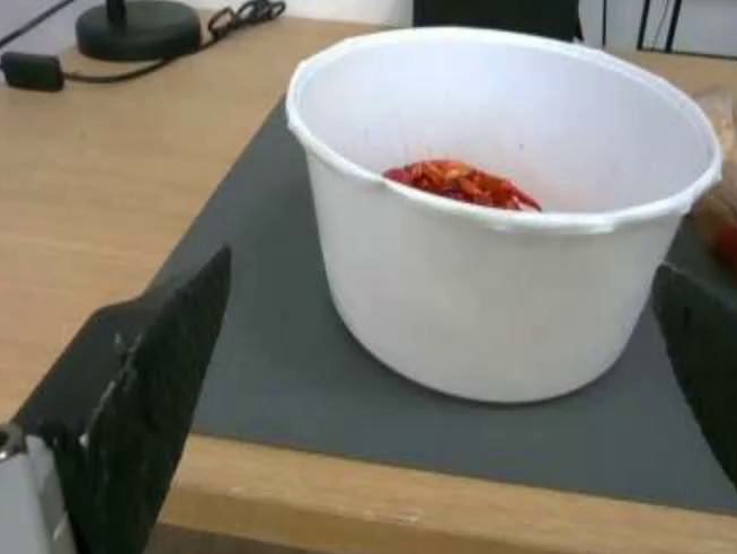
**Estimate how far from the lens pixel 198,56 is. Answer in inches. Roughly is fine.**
26in

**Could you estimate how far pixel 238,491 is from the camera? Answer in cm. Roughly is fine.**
24cm

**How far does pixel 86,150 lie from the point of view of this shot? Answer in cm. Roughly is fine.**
48cm

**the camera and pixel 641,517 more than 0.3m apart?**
no

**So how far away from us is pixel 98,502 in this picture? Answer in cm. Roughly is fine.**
8cm

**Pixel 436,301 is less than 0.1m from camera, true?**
no

